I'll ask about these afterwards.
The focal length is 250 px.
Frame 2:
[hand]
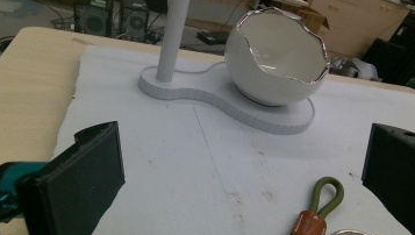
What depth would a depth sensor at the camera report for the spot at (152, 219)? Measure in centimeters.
18.3 centimeters
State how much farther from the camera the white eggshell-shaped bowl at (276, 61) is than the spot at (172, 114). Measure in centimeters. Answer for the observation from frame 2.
8.8 centimeters
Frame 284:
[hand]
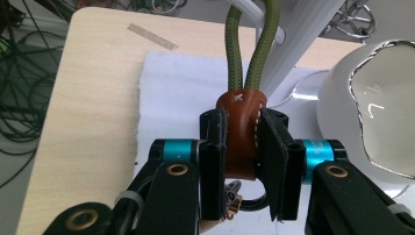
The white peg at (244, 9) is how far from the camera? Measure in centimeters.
10.6 centimeters
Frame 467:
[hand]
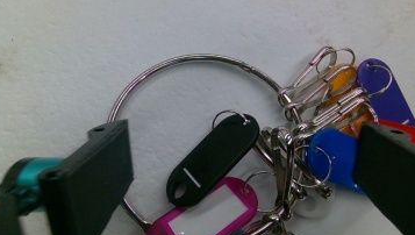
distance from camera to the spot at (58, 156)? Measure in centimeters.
11.1 centimeters
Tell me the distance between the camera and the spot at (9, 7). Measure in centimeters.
13.0 centimeters
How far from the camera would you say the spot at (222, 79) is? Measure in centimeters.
12.4 centimeters
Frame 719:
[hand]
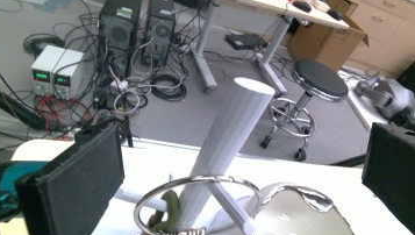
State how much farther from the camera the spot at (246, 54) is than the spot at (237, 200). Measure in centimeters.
187.2 centimeters
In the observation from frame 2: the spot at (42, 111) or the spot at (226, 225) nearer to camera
The spot at (226, 225)
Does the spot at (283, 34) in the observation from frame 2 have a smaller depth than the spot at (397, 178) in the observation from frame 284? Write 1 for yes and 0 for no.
0
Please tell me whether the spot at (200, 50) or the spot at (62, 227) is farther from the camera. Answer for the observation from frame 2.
The spot at (200, 50)
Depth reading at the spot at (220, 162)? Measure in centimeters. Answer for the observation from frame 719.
14.2 centimeters
